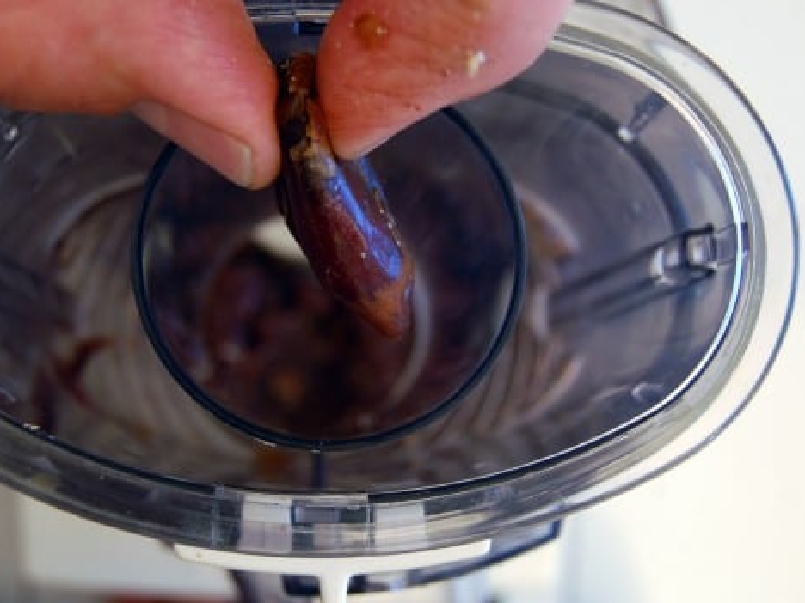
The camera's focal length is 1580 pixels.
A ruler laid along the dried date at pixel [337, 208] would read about 4 centimetres.
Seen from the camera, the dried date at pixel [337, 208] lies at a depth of 21 centimetres.
